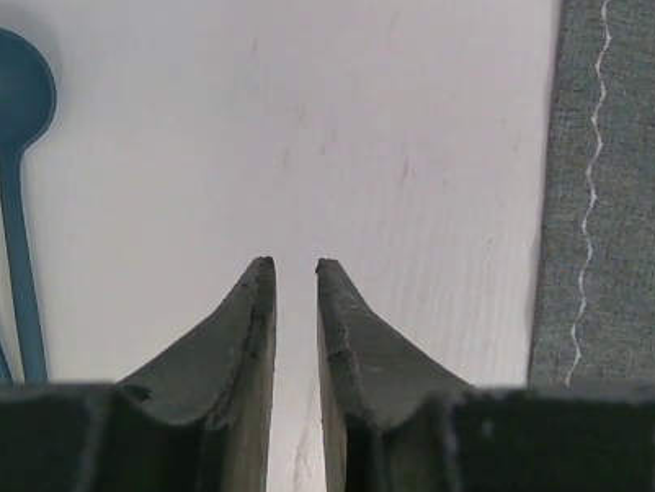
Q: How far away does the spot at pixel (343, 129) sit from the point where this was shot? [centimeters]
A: 25.3 centimeters
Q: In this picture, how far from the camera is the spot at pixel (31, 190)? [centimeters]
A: 23.7 centimeters
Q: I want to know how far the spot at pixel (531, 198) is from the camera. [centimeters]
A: 26.9 centimeters
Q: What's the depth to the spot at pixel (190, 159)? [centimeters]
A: 24.5 centimeters
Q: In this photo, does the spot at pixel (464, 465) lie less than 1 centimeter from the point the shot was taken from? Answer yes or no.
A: no
